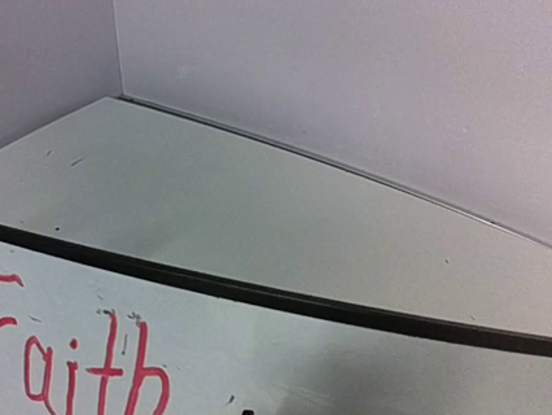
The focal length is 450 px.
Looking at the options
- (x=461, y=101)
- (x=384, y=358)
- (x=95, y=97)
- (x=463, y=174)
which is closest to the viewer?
(x=384, y=358)

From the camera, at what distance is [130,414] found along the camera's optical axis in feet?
0.465

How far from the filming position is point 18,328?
0.146m

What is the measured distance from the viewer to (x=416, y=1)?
0.466 meters

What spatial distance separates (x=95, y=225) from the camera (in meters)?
0.470

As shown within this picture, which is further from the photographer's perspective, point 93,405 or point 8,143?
point 8,143

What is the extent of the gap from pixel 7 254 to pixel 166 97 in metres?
0.637

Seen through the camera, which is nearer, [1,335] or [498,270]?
[1,335]

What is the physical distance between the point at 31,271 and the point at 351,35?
19.31 inches

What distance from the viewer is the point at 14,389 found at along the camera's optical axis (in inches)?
5.86

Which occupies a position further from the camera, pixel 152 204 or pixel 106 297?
pixel 152 204

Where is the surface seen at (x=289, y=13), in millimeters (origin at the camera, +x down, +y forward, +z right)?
(-256, 556, 23)

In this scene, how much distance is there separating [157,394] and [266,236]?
1.106ft

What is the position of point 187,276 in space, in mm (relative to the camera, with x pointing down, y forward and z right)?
(22, 136, -27)

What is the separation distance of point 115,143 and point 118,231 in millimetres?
213

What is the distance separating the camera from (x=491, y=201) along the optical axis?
53.4 centimetres

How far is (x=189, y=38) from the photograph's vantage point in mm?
656

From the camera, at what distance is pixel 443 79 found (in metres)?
0.498

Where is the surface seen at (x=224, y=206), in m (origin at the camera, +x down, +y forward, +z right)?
(-0.001, 0.510, -0.059)

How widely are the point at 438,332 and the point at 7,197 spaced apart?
0.545 meters

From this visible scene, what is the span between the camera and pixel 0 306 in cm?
14.6

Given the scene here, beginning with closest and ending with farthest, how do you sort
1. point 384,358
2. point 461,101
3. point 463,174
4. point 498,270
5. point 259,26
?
point 384,358, point 498,270, point 461,101, point 463,174, point 259,26

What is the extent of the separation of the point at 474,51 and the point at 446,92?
0.064 metres
